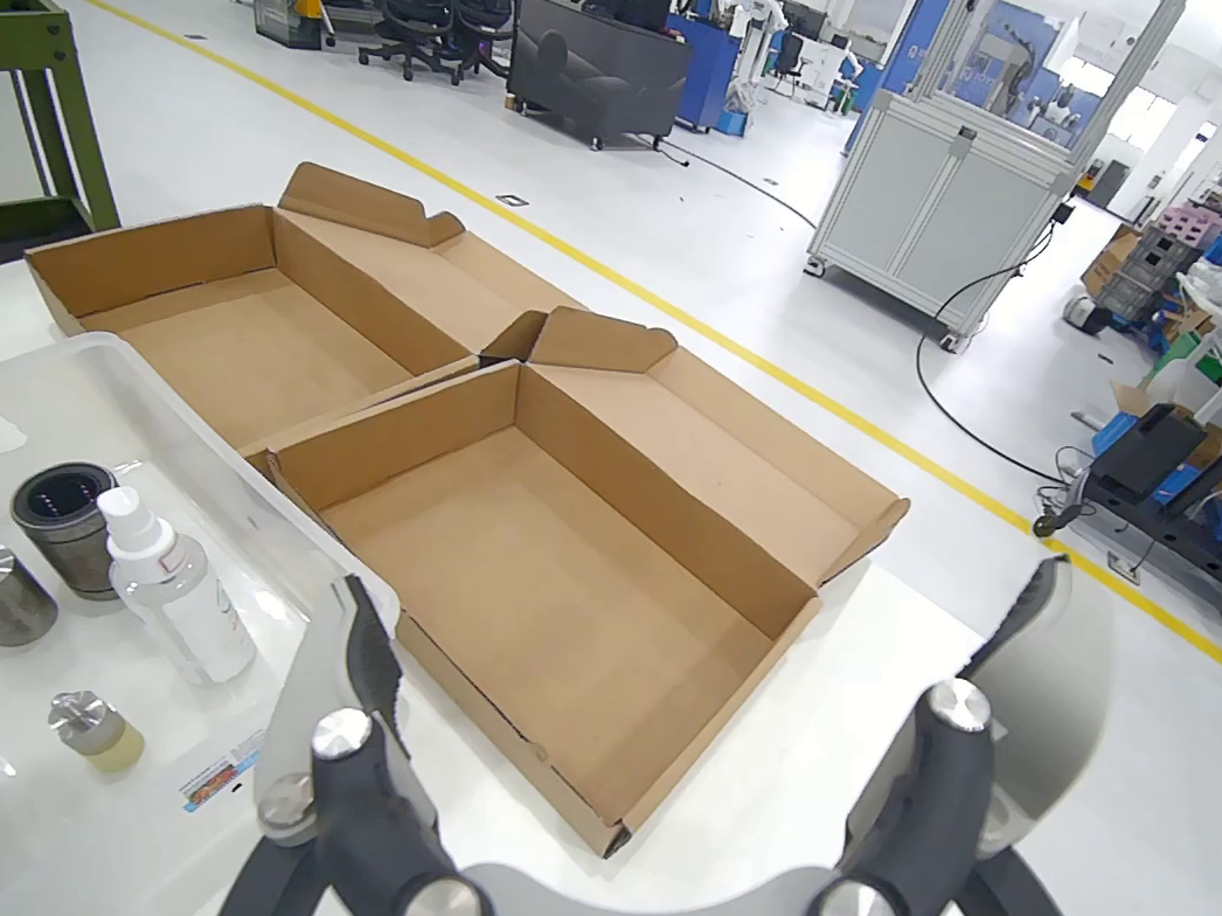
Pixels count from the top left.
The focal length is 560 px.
Which horizontal direction must the white cap seen at (147, 548) itself travel to be centred in the picture?
right
Right or left: which way would the white label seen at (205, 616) need to move to be horizontally centred in the frame?
right
